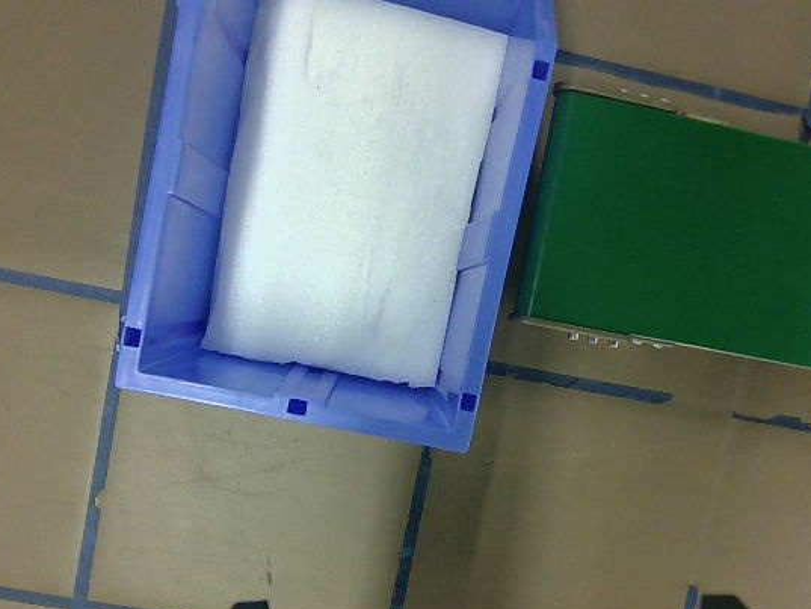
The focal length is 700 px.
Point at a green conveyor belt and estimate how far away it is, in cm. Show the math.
Pixel: (684, 230)
Edge pixels: (709, 349), (749, 133)
Size in the image = sqrt((749 - 709)^2 + (349 - 133)^2) = 220 px
Physical size: about 14.6 cm
Distance = focal length * physical size / size in the image = 700 * 14.6 / 220 = 46.5 cm
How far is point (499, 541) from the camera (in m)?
0.558
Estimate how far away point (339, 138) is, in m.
0.484
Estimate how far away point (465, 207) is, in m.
0.496
